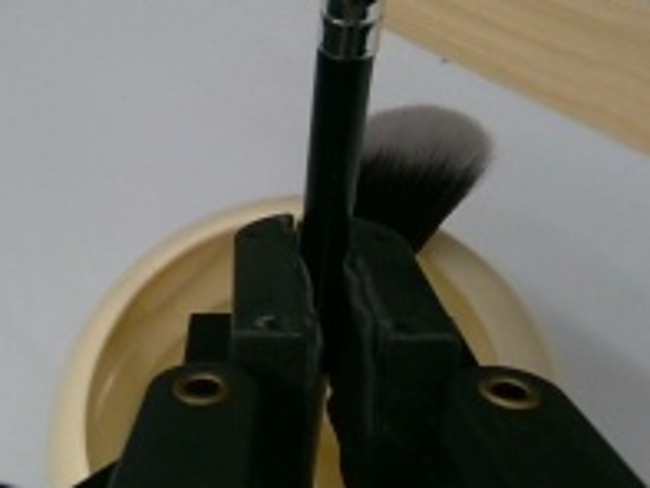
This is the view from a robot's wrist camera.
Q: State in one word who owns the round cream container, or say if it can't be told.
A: Unknown
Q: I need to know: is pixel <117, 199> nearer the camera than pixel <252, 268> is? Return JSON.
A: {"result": false}
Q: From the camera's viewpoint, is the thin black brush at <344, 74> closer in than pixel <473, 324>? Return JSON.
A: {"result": true}
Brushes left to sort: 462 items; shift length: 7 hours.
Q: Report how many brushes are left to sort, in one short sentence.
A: There are 462 brushes left to sort.
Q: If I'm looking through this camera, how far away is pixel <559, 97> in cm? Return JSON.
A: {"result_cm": 32.0}
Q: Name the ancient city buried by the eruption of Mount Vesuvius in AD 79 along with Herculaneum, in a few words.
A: The city of Pompeii
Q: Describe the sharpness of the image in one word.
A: Blurry
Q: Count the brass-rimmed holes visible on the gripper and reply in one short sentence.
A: There are two brass-rimmed holes on the gripper.
